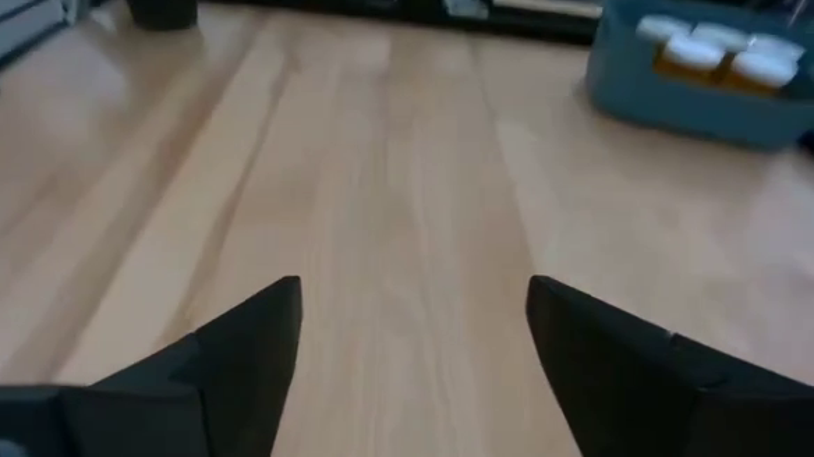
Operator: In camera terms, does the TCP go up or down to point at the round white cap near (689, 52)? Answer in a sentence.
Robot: Go up.
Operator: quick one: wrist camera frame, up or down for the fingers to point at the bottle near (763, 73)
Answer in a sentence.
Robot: Shift up.
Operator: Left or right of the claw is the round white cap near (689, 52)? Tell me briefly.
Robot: Right, I think.
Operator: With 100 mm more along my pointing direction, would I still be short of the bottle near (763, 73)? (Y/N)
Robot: Y
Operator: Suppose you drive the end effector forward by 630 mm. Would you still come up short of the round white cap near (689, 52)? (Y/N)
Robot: N
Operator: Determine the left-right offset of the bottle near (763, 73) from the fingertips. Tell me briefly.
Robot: Maybe 321 mm right.
